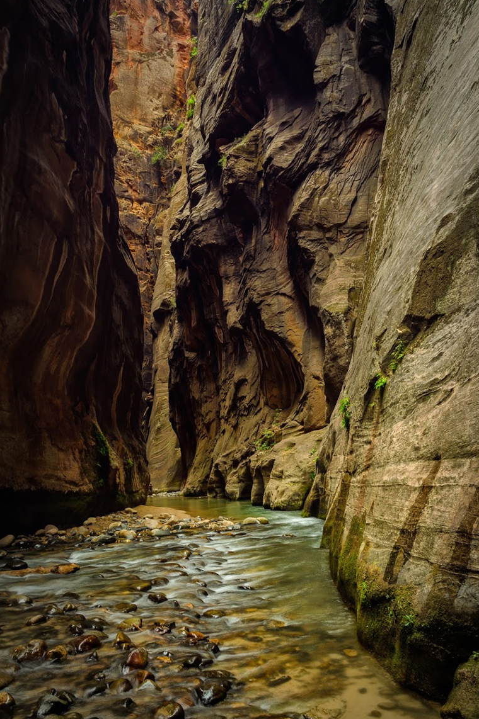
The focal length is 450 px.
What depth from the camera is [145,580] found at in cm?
472

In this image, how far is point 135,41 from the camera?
158ft

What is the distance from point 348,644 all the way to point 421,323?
239 centimetres

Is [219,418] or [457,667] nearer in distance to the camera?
[457,667]

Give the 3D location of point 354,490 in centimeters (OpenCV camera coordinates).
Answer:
(110, 125, 422)

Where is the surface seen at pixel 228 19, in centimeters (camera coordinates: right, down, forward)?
(-57, -1752, 2321)

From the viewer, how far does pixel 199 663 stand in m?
2.68

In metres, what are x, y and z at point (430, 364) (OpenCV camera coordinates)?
(1.38, 0.04, 3.20)

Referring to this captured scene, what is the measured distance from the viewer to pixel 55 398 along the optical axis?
8.99m

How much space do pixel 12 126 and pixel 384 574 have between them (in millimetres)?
8412

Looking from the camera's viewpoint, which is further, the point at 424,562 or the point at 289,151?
the point at 289,151

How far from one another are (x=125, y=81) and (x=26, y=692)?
54740 millimetres

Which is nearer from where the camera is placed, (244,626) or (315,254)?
(244,626)

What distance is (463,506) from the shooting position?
2222 mm

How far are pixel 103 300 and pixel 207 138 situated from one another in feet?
50.2

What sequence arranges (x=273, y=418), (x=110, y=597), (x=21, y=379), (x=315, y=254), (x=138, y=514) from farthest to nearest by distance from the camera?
(x=273, y=418) → (x=315, y=254) → (x=138, y=514) → (x=21, y=379) → (x=110, y=597)

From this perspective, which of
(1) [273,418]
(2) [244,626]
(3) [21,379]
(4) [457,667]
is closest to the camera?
(4) [457,667]

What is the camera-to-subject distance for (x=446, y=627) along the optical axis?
81.4 inches

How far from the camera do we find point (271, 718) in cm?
210

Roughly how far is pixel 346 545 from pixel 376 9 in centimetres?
1682

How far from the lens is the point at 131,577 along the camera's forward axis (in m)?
4.86

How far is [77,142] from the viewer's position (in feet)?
32.7

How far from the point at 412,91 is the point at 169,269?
3325 cm
